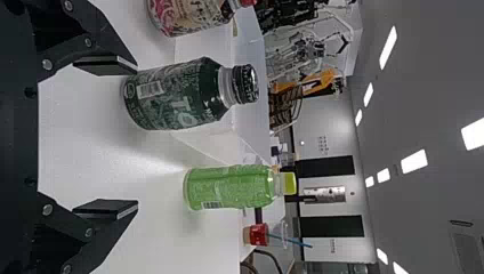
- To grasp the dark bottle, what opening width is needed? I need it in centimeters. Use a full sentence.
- The dark bottle is roughly 6.2 centimeters across.
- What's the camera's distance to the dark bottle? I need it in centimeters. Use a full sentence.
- In camera coordinates, the dark bottle has a depth of 23.0 centimeters.
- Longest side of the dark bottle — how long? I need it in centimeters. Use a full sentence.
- The maximum extent of the dark bottle is roughly 13.7 centimeters.
